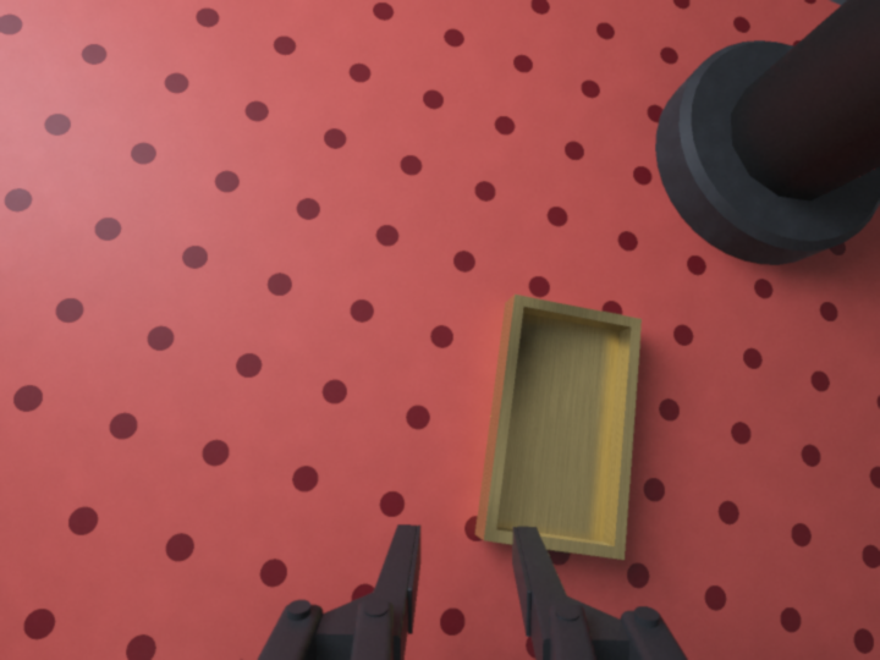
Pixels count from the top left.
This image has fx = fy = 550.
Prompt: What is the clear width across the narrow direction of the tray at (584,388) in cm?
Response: 4.0cm

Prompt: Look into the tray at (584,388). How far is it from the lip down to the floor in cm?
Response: 0.9cm

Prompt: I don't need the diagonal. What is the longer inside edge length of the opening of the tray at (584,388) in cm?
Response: 7.4cm

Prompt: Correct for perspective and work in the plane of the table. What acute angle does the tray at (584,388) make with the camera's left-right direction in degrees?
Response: 81 degrees

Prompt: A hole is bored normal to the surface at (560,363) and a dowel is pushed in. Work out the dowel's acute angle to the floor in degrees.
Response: 90 degrees

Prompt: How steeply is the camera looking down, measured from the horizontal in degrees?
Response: 75 degrees

